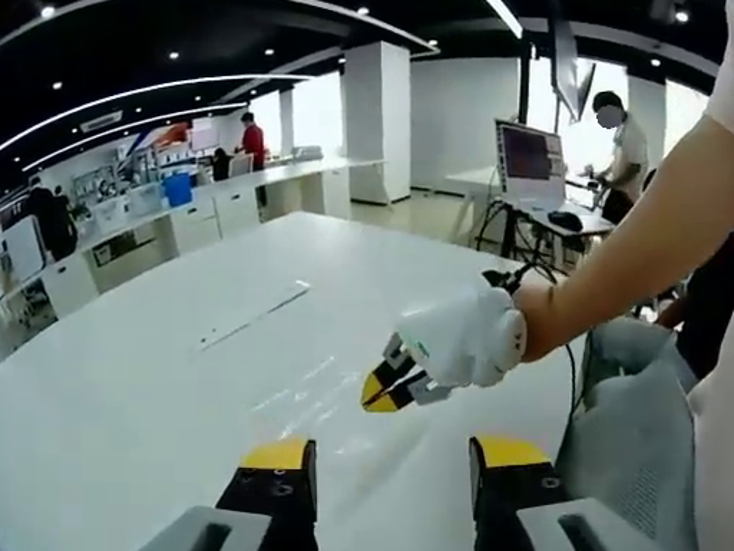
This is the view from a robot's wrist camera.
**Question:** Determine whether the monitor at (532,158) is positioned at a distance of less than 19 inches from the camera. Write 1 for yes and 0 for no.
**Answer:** 0

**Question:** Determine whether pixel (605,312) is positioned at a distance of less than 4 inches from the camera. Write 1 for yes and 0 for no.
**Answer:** 0

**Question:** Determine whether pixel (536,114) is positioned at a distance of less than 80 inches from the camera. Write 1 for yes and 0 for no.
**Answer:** 0

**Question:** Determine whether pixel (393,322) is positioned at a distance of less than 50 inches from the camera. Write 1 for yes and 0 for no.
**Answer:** 1

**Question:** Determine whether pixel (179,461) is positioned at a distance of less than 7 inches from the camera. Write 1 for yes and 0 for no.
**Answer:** 0

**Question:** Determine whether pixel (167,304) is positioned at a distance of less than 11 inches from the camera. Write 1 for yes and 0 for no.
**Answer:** 0

